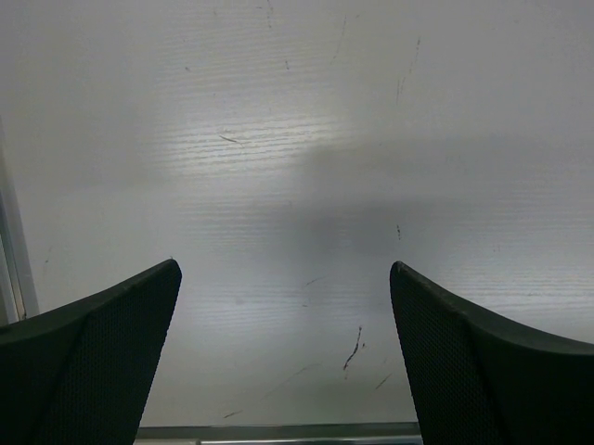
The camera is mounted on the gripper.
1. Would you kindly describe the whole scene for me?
The camera looks at a pale grey, mostly bare surface marked with dark scratches and scuffs. Dark gripper fingers reach in from the lower left and lower right corners. Narrow strips of edging are visible along the left and bottom of the view.
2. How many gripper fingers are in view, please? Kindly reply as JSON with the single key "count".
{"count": 2}
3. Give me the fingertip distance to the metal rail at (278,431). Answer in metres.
0.23 m
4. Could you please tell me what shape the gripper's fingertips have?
They are wedge-like, tapering to rounded tips.
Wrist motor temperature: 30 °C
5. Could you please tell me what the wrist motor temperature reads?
It reads 30 °C.
